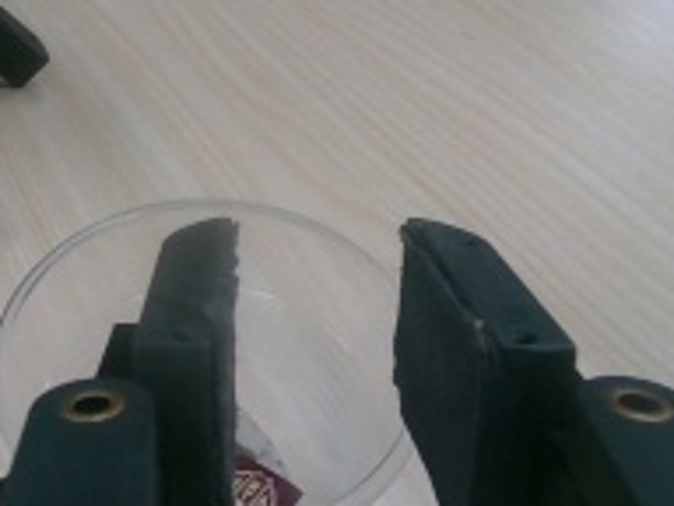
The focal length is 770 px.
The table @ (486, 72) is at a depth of 15 inches.
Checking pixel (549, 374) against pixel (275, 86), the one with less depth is pixel (549, 374).
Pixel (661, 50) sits 16 inches from the camera.
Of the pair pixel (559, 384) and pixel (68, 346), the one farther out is pixel (68, 346).
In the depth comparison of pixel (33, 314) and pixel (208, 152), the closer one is pixel (33, 314).
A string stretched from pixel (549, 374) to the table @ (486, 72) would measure 12 inches.
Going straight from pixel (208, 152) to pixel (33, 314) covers 7 inches.
